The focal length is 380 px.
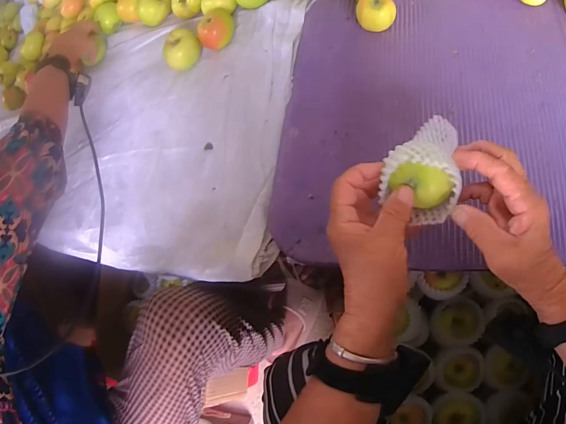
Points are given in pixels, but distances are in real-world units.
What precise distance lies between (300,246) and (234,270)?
0.250 feet

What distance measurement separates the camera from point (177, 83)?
0.563 metres

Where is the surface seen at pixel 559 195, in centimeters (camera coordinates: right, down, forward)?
(30.2, -1.0, 33.7)

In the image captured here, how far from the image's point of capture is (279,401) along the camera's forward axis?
14.01 inches

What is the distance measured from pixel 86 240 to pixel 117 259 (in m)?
0.091

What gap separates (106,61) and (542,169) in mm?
741

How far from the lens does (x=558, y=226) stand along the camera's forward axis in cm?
33.1

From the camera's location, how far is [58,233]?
0.569 m

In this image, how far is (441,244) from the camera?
14.78 inches

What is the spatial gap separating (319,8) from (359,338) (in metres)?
0.457

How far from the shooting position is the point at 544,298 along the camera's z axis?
0.812 feet

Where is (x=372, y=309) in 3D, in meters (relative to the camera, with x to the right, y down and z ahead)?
(0.066, 0.076, 0.281)

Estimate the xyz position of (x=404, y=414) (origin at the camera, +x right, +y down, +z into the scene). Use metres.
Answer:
(0.151, 0.299, 0.469)

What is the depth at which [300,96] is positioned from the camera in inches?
18.31

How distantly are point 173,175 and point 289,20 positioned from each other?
0.283 m

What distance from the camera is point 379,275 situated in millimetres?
278

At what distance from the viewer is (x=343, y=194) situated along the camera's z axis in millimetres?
307
